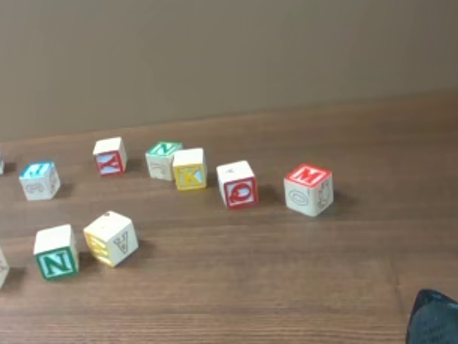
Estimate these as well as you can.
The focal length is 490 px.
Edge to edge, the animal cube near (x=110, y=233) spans 43 millimeters.
